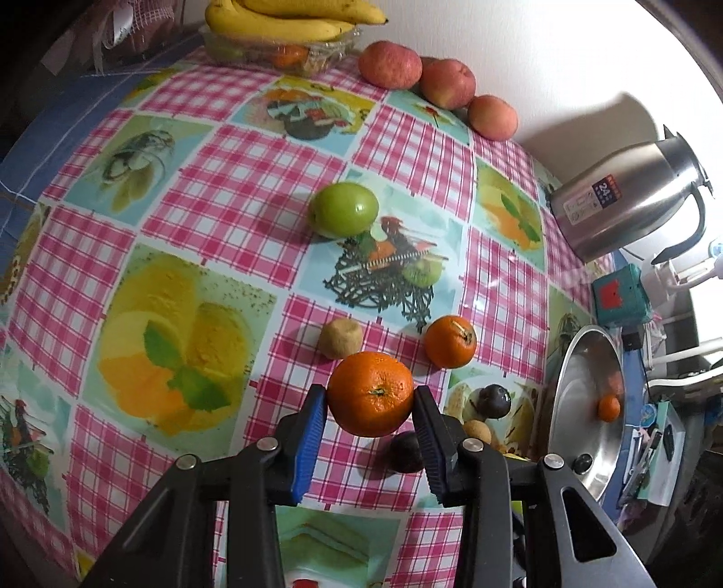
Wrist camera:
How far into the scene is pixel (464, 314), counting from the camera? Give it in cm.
Around 21.4 centimetres

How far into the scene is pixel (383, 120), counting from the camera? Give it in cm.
Around 23.6 centimetres

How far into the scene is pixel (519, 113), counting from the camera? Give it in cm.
Around 29.2 centimetres

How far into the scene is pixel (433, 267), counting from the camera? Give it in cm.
Around 21.3 centimetres

